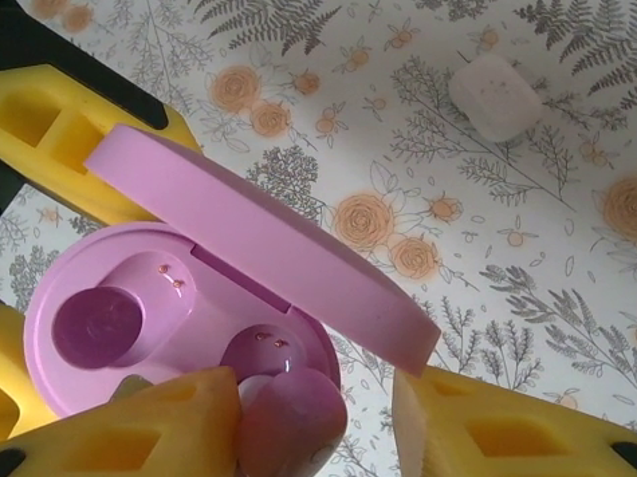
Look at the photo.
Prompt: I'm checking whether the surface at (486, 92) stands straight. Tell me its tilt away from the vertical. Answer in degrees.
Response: 82 deg

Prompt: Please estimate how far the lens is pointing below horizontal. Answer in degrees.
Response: 73 deg

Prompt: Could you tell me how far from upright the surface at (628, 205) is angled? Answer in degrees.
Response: 90 deg

